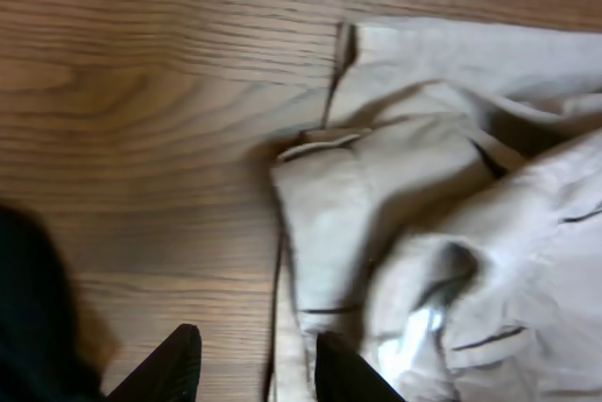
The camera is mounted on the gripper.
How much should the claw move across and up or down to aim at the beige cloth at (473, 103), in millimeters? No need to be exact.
128 millimetres to the right, 31 millimetres up.
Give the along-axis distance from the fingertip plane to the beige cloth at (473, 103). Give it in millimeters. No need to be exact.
161 millimetres.
